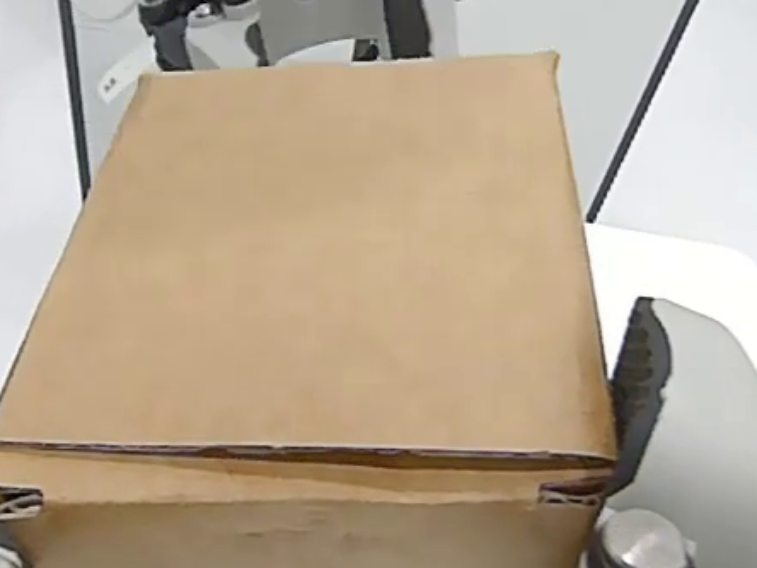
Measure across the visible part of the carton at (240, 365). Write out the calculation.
Physical size ~ 7.8 cm
Endpoints: (14, 365), (604, 365)
Size in pixels = 604 - 14 = 590 px
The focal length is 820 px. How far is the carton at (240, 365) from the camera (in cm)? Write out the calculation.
Distance from the camera = focal length * physical size / size in pixels = 820 * 7.8 / 590 = 10.8 cm
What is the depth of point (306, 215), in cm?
12.5
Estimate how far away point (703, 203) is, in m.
1.907
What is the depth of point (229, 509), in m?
0.099
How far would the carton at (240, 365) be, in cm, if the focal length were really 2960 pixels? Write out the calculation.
Distance from the camera = focal length * physical size / size in pixels = 2960 * 7.8 / 590 = 39.1 cm
